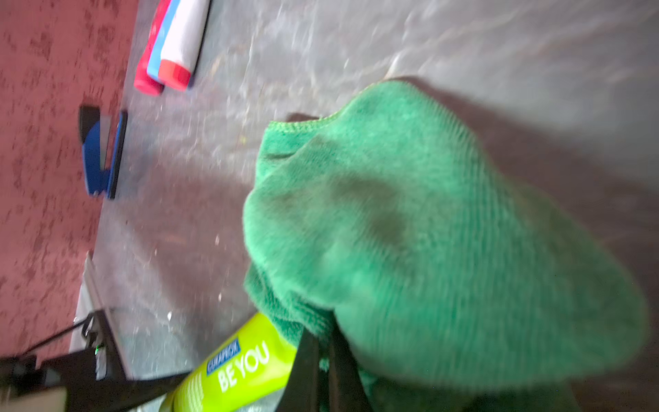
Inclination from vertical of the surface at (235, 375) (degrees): 79
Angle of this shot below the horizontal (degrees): 54
